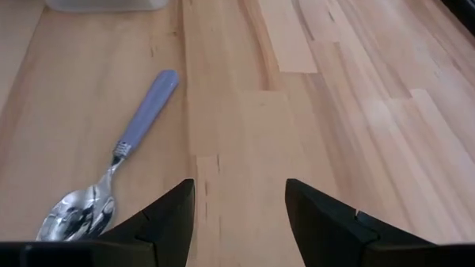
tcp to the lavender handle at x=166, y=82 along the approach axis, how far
0.128 metres.
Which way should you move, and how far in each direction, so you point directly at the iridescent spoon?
Left: 0.096 metres, down: 0.040 metres.
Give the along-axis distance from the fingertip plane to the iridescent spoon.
0.031 metres.
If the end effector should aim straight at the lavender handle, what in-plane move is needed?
Left: 0.057 metres, up: 0.029 metres.
